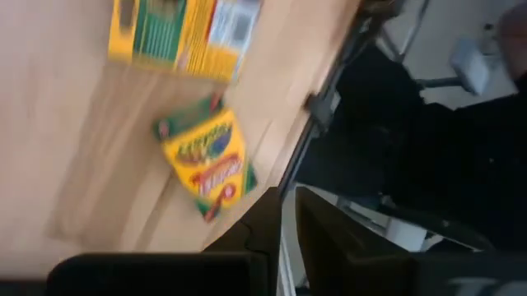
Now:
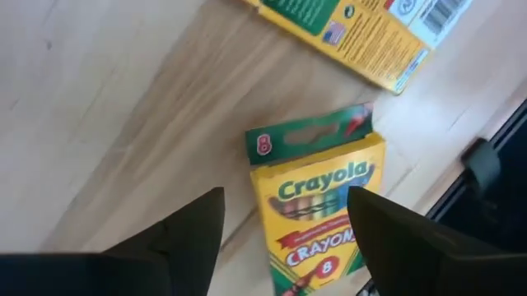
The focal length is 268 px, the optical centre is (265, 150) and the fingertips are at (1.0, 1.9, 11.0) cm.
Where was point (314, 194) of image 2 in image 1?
[201, 148]
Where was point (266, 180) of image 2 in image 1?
[168, 146]
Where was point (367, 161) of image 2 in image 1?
[226, 122]
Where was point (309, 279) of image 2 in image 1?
[220, 202]
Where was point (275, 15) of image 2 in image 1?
[143, 65]
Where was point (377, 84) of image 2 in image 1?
[220, 82]
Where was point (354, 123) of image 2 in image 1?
[212, 106]
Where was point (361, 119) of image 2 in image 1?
[216, 102]
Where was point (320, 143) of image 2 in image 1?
[196, 120]
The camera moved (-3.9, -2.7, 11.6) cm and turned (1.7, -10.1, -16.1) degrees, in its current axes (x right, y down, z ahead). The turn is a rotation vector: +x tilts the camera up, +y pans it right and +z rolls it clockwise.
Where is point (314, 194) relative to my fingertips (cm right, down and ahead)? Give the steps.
Same point in image 1: (201, 148)
Lens distortion: small
With the camera's turn undone = (201, 148) rotated by (-1.7, 10.1, 16.1) degrees = (251, 145)
Disparity in x = 251 - 314 = -63 px
Pixels from centre = 251 - 265 = -14 px
Depth = (focal length · move right - pixels from centre · move ahead) / disparity = (268 · (-3.9) - (-14) · 11.6) / (-63) = (-1045.2 - (-162.4)) / (-63) = -882.8 / (-63) = 14.0 cm
Right of the camera = (x - centre x) · depth / focal length = (314 - 265) · 14.0 / 268 = 2.6 cm
Down from the camera = (y - centre y) · depth / focal length = (194 - 150) · 14.0 / 268 = 2.3 cm
From the fingertips = (right, down, depth) - fingertips = (2.6, 2.3, 14.0) - (1.0, 1.9, 11.0) = (1.6, 0.4, 3.0) cm
Between the fingers? no
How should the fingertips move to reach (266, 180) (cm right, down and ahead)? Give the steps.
Same point in image 1: (168, 146)
Lens distortion: small
With the camera's turn undone = (168, 146) rotated by (-1.7, 10.1, 16.1) degrees = (222, 135)
Disparity in y = 135 - 180 = -45 px
Pixels from centre = 135 - 150 = -15 px
Depth = (focal length · move down - pixels from centre · move ahead) / disparity = (268 · (-2.7) - (-15) · 11.6) / (-45) = (-723.6 - (-174)) / (-45) = -549.6 / (-45) = 12.2 cm
Right of the camera = (x - centre x) · depth / focal length = (266 - 265) · 12.2 / 268 = 0.0 cm
Down from the camera = (y - centre y) · depth / focal length = (180 - 150) · 12.2 / 268 = 1.4 cm
From the fingertips = (right, down, depth) - fingertips = (0.0, 1.4, 12.2) - (1.0, 1.9, 11.0) = (-1.0, -0.5, 1.2) cm
Between the fingers? maybe
